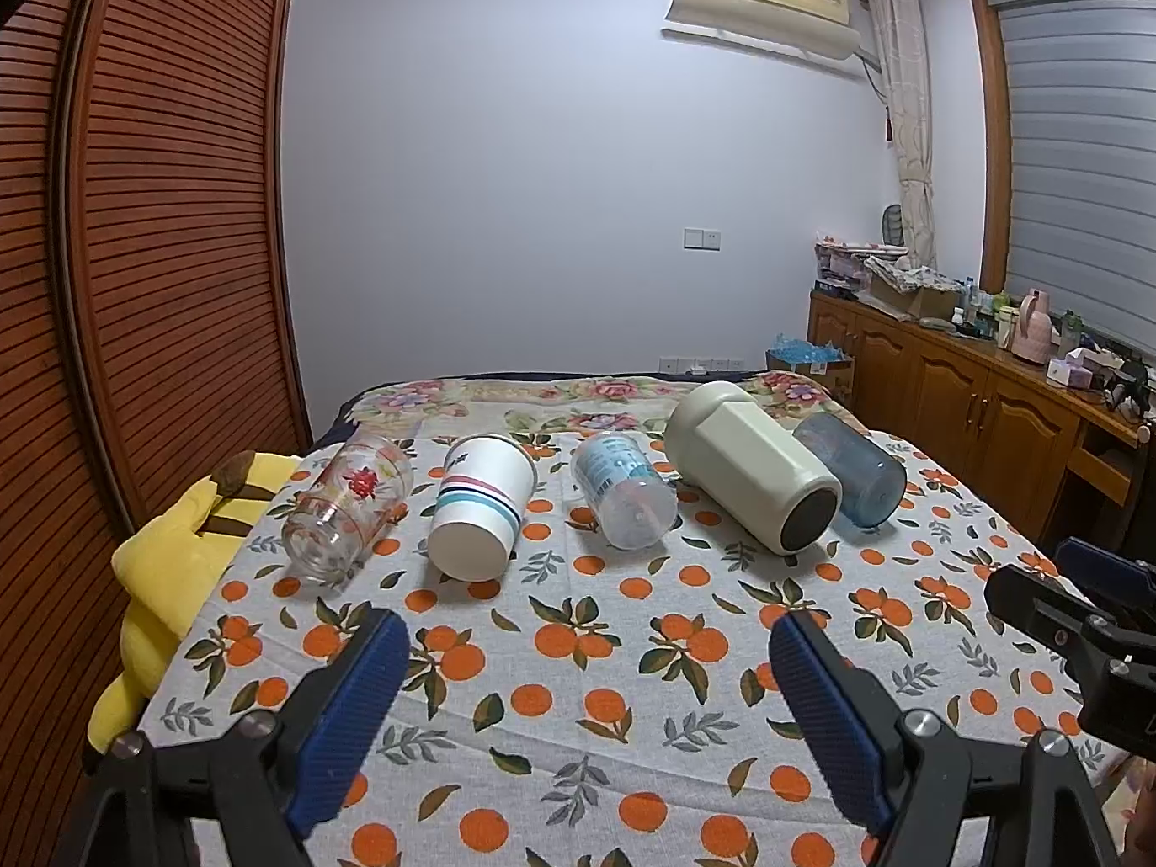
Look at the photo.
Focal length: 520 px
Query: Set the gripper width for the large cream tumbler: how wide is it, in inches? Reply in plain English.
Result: It measures about 2.9 inches.
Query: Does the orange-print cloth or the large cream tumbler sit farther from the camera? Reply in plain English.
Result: The large cream tumbler, by depth.
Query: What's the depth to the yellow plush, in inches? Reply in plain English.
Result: Roughly 16.1 inches from the viewpoint.
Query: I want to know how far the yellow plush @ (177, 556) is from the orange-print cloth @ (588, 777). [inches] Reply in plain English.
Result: My estimate is 19.0 inches.
